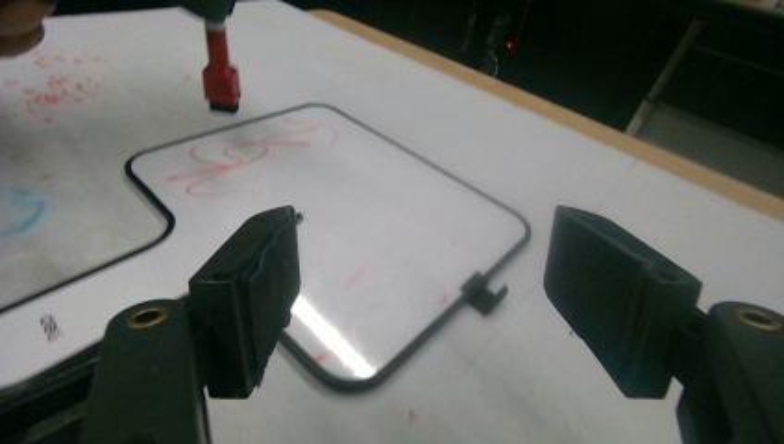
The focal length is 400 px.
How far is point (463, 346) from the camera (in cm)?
17.6
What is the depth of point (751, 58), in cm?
114.9
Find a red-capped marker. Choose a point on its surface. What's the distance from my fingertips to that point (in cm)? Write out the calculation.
Where the fingertips would meet: pixel (423, 245), depth ≈ 11.2 cm
Red-capped marker: pixel (219, 74), depth ≈ 20.8 cm
Ahead = object depth − fingertip depth = 20.8 − 11.2 = 9.6 cm
Right of the fingertips ≈ -9.8 cm
Down from the fingertips ≈ -8.3 cm
Distance = √(ahead² + right² + down²) = √(9.6² + (-9.8)² + (-8.3)²) = 16.0 cm
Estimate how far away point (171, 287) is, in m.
0.173
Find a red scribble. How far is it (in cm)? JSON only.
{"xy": [220, 160], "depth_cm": 25.0}
